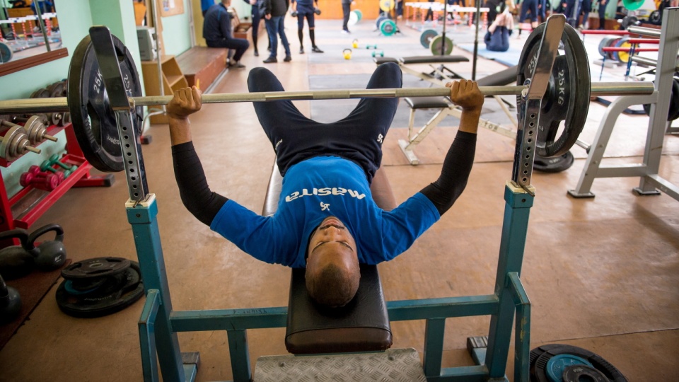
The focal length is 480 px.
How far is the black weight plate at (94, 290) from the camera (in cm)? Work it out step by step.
Opposite edges: (55, 292), (144, 291)
Actual span ≈ 36.4 cm
Span in the image = √((144 − 55)² + (292 − 291)²) = 89 px
Distance from the camera = focal length × actual span / span in the image = 480 × 36.4 / 89 = 196.3 cm
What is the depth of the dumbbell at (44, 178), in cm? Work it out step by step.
Opposite edges: (21, 174), (62, 181)
Actual span ≈ 22.3 cm
Span in the image = √((62 − 21)² + (181 − 174)²) = 42 px
Distance from the camera = focal length × actual span / span in the image = 480 × 22.3 / 42 = 254.9 cm
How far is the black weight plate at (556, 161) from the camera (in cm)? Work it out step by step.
Opposite edges: (533, 166), (574, 160)
Actual span ≈ 27.8 cm
Span in the image = √((574 − 533)² + (166 − 160)²) = 41 px
Distance from the camera = focal length × actual span / span in the image = 480 × 27.8 / 41 = 325.5 cm
